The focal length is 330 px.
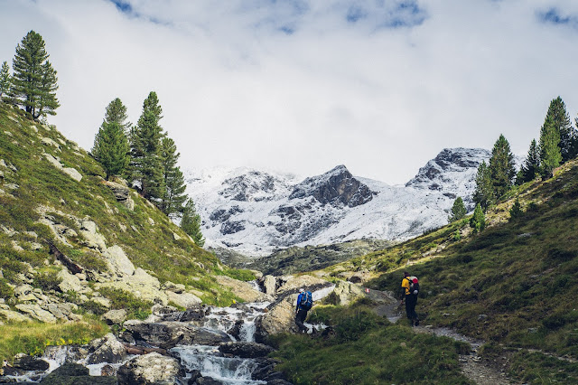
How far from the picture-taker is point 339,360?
1747 cm

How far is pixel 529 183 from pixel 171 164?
71.7m

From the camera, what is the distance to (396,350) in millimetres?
16625

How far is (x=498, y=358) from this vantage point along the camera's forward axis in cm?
1345

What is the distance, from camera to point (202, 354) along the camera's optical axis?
66.4 ft

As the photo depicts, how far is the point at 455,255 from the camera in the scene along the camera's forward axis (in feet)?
131

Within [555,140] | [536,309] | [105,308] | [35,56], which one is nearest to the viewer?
[536,309]

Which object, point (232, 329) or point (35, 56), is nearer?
point (232, 329)

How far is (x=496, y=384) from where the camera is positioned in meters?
11.5

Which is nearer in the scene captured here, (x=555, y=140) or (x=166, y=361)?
(x=166, y=361)

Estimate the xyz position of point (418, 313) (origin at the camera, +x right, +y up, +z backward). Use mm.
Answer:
(9610, -8940, -24234)

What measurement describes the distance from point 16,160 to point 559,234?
1982 inches

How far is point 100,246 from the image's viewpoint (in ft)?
94.5

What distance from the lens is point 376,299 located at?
31828 millimetres

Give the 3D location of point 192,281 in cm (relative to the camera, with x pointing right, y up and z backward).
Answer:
(-1094, -1012, -3719)

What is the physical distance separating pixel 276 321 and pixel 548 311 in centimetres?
1642

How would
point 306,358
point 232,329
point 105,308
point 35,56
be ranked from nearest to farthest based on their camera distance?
point 306,358
point 105,308
point 232,329
point 35,56

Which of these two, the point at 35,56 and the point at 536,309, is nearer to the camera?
the point at 536,309

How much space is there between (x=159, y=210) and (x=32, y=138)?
2092cm

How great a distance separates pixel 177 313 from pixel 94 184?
25833mm

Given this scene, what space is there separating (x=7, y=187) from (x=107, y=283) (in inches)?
488

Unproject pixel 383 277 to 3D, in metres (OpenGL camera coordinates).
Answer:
(13.28, -11.88, -46.00)

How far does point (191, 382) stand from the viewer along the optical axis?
16344 millimetres
